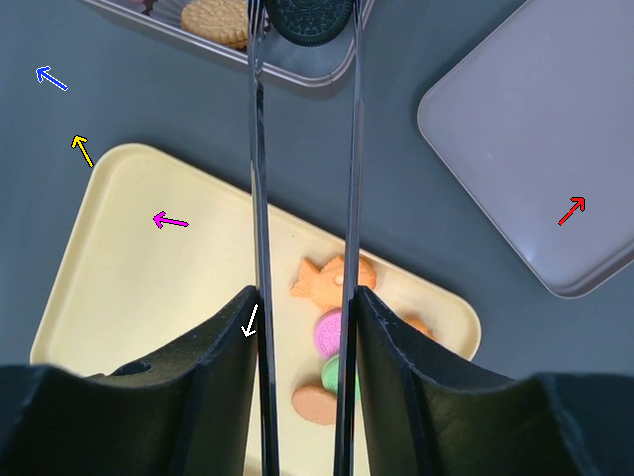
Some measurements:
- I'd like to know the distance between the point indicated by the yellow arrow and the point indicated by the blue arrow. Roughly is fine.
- The distance separating the point indicated by the yellow arrow and the point indicated by the blue arrow is roughly 2 inches.
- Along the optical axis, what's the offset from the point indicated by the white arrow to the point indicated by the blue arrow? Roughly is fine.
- Taking the point indicated by the white arrow as the reference, the point indicated by the blue arrow is farther away by 6 inches.
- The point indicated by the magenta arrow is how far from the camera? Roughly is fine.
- The range from the camera to the point indicated by the magenta arrow is 11 inches.
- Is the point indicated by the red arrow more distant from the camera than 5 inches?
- Yes.
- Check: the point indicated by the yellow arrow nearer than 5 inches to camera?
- No.
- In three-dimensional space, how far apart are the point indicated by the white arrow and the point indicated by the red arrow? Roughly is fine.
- As the crow flies, the point indicated by the white arrow to the point indicated by the red arrow is 11 inches.
